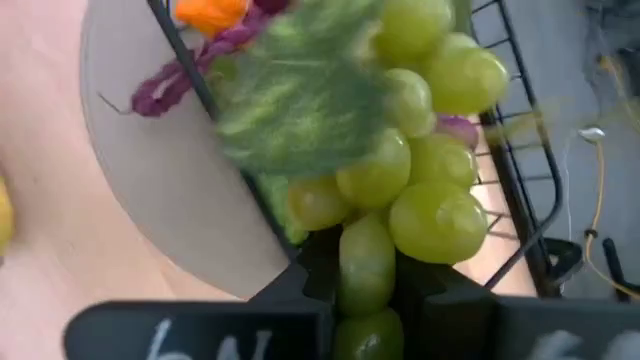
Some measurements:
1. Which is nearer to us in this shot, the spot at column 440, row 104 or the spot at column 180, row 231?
The spot at column 440, row 104.
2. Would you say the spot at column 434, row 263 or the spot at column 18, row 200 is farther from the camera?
The spot at column 18, row 200.
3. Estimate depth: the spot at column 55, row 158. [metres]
0.208 m.
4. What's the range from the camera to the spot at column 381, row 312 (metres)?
0.077 m.
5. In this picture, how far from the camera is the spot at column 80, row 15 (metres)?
0.215 m.
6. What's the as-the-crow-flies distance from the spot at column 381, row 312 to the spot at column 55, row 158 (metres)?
0.232 m.
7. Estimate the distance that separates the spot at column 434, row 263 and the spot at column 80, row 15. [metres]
0.267 m.
